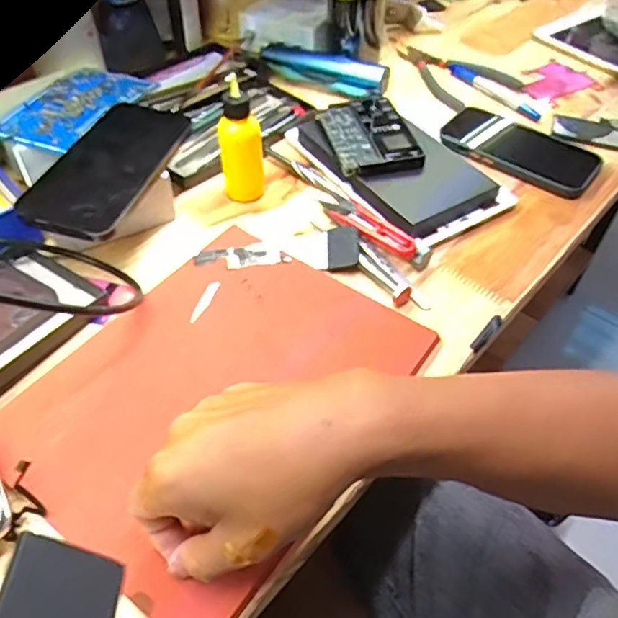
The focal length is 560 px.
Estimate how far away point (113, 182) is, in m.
0.442
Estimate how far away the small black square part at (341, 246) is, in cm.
45.1
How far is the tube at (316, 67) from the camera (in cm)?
62.4
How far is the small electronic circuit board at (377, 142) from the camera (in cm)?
52.0
